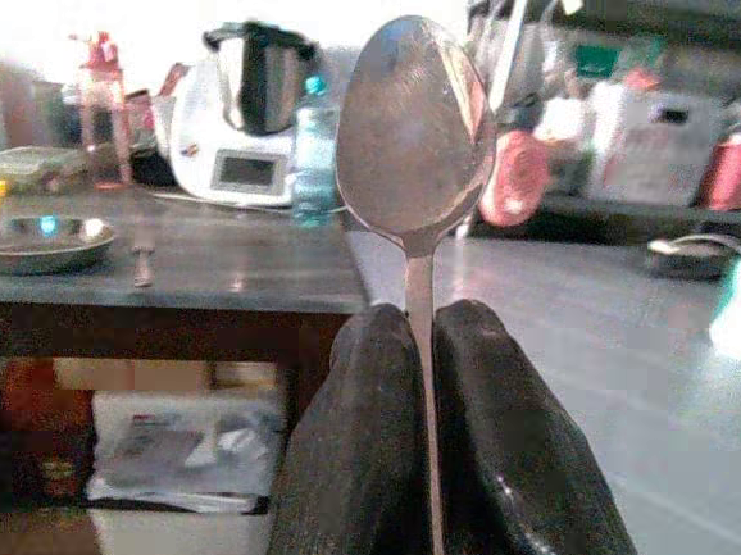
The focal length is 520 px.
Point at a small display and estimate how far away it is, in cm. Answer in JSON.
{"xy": [250, 172], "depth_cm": 92.8}
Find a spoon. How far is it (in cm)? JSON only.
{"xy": [416, 128], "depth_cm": 12.2}
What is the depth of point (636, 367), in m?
0.476
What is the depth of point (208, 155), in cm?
93.1
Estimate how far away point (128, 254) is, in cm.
63.8
